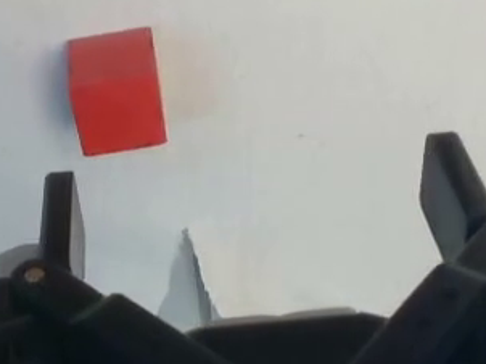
- the red cube grip opening (centimeters): 5.0
